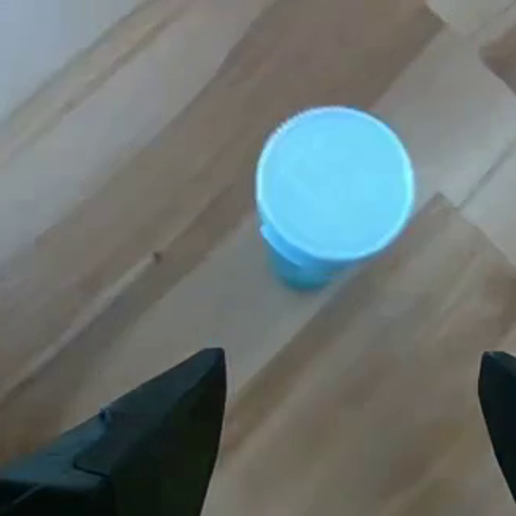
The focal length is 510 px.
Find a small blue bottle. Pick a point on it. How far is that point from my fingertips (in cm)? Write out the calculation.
Where the fingertips would meet: at (364, 375), depth ≈ 11.0 cm
Small blue bottle: at (330, 190), depth ≈ 8.2 cm
Ahead = object depth - fingertip depth = 8.2 - 11.0 = -2.8 cm
Right of the fingertips ≈ -0.8 cm
Down from the fingertips ≈ -3.4 cm
Straight-line distance = √(ahead² + right² + down²) = √((-2.8)² + (-0.8)² + (-3.4)²) = 4.5 cm
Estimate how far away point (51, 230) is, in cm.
14.2
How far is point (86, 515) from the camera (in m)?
0.051
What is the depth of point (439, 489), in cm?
14.7
